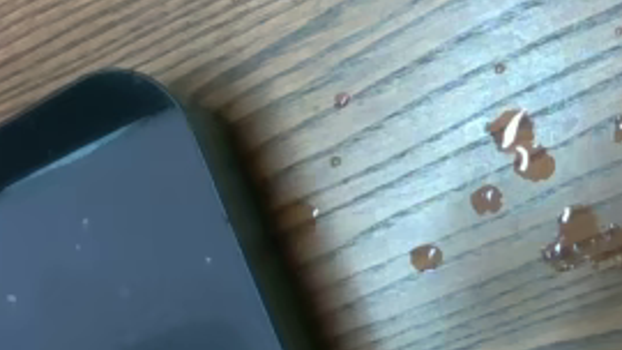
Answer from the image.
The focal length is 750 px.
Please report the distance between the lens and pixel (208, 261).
10.1 inches
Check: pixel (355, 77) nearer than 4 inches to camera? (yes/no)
no
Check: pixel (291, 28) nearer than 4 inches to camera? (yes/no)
no
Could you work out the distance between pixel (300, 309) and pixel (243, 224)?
1.4 inches
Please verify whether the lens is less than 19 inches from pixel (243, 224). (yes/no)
yes
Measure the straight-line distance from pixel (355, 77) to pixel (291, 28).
1.0 inches
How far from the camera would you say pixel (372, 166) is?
9.4 inches
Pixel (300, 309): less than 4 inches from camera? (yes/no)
no
